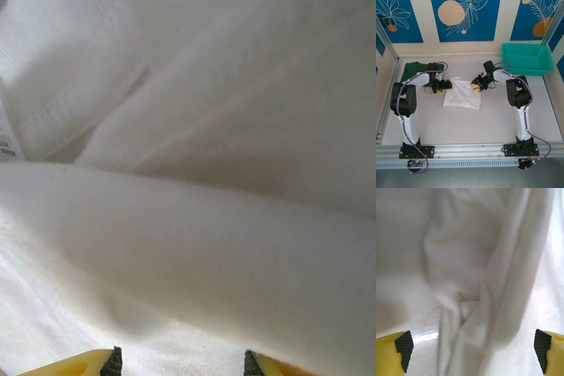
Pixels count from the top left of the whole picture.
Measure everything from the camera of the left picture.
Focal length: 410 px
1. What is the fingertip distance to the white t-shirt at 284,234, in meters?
0.045 meters
